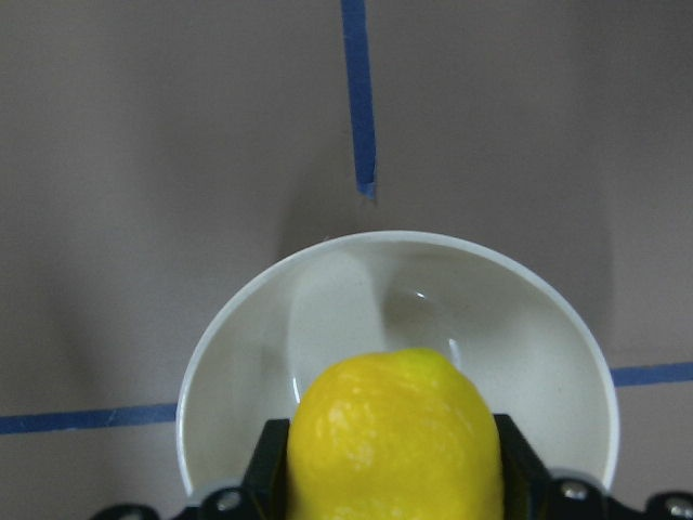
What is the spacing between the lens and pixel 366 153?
222mm

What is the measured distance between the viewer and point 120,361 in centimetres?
24.6

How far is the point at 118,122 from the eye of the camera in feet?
0.728

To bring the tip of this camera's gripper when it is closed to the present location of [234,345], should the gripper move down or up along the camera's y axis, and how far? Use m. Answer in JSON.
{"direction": "up", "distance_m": 0.026}

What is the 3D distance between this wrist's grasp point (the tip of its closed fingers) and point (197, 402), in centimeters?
6.8

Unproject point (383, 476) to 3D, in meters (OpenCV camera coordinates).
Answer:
(0.009, 0.057, 0.132)

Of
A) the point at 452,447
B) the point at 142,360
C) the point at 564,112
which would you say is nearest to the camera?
the point at 452,447

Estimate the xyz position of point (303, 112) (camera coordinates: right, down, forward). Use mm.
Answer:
(-20, -64, 219)

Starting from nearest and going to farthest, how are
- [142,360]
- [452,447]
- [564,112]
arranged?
[452,447] < [564,112] < [142,360]

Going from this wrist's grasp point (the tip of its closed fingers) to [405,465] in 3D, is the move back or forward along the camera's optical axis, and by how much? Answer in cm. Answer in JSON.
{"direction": "back", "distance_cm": 2.7}

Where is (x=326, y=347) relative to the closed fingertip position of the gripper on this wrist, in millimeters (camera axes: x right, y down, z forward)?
(-22, -17, 76)

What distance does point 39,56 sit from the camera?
217 mm

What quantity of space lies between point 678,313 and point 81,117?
0.285m

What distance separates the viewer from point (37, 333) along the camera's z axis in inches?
9.62

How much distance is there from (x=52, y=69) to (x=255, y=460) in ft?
0.631

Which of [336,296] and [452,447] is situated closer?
[452,447]

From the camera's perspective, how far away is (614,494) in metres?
0.254

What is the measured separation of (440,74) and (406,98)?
0.017m

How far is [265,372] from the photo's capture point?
222mm

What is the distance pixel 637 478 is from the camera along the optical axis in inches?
9.90

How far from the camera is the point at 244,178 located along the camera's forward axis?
0.225 meters

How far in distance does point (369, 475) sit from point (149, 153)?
16.8 cm

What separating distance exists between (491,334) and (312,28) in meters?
0.157

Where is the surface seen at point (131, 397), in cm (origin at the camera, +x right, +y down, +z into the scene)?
(-10.8, 6.8, 25.0)

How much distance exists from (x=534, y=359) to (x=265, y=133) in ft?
0.491

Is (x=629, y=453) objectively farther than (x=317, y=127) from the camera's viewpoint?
Yes

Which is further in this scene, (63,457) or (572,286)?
(63,457)
